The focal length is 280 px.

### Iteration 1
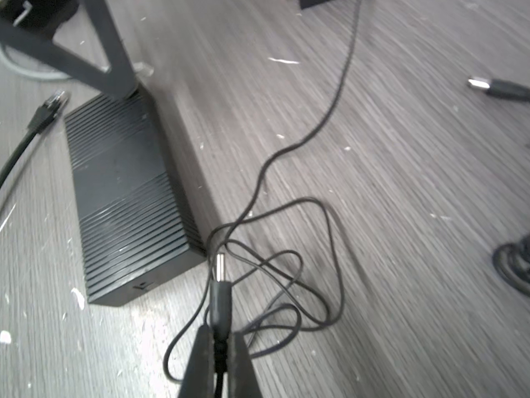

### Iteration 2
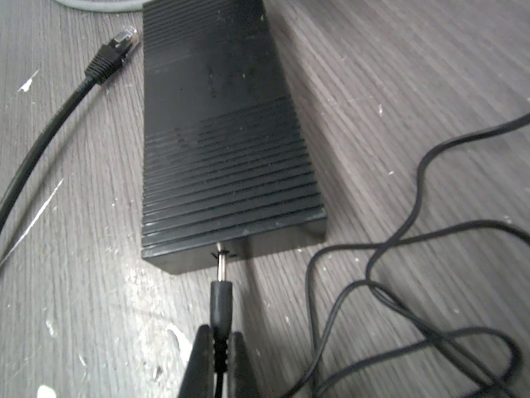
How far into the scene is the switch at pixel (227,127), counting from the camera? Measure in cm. 11.1 cm
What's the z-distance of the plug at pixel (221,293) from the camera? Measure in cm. 9.5 cm
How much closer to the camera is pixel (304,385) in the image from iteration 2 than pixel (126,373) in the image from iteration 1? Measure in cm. 5.7 cm
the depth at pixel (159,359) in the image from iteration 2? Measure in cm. 10.9 cm
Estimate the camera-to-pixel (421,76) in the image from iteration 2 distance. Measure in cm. 13.9 cm
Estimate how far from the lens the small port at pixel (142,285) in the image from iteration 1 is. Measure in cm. 16.0 cm
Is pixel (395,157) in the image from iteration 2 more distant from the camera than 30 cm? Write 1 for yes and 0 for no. 0
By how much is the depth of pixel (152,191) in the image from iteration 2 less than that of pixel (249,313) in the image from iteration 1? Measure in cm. 5.4 cm
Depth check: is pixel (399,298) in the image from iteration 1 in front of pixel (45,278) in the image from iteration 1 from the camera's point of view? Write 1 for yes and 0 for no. 1
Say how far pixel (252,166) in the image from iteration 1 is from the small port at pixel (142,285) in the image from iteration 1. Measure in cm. 9.7 cm
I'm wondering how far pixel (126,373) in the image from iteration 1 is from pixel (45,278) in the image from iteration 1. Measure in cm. 9.3 cm
